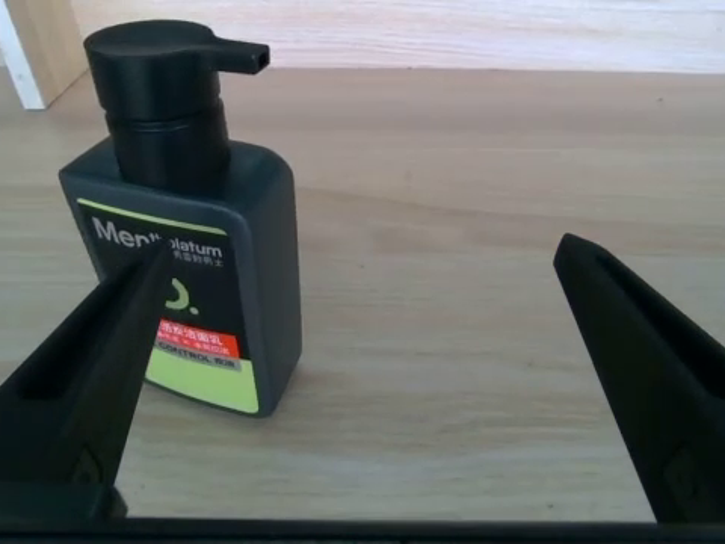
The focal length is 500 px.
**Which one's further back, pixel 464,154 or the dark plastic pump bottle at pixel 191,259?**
pixel 464,154

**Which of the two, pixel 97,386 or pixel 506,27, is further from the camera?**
pixel 506,27

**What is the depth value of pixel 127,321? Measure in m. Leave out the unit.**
0.091

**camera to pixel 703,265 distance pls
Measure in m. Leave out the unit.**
0.282

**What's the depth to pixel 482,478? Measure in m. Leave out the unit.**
0.185

